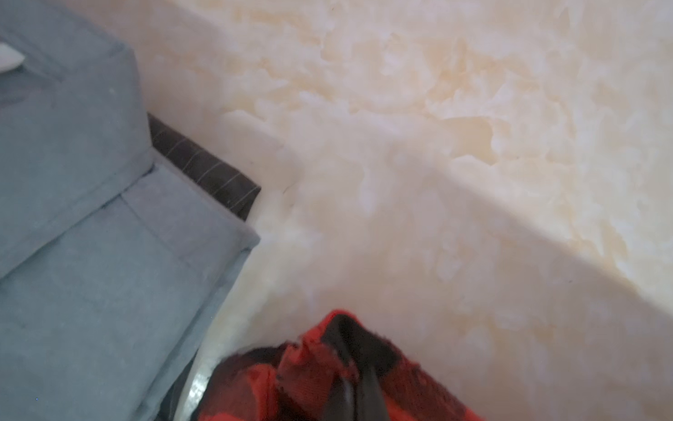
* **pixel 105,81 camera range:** 0.131 m
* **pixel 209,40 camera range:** 0.198 m
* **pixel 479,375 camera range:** 0.187 m
